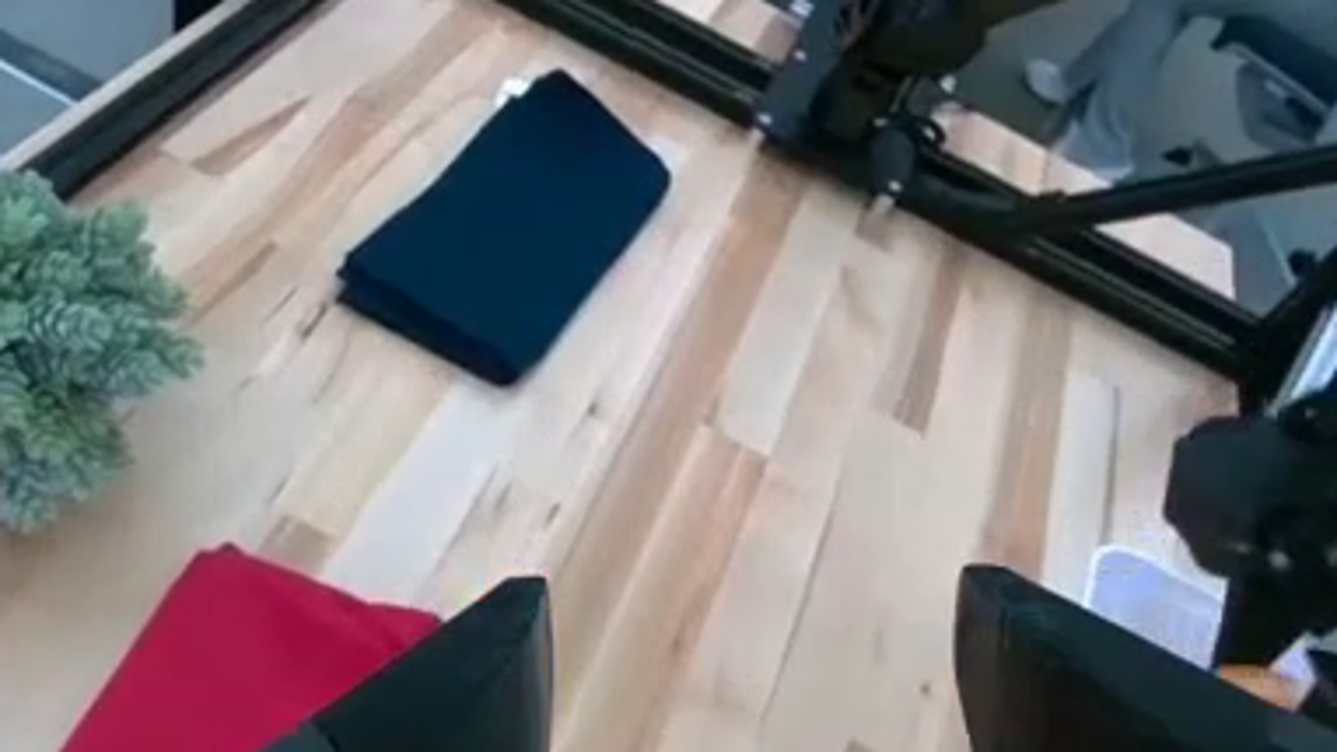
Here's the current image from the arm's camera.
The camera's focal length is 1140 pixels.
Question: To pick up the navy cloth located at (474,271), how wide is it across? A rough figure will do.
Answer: Approximately 0.12m

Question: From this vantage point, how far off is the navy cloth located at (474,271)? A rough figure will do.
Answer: Approximately 0.66m

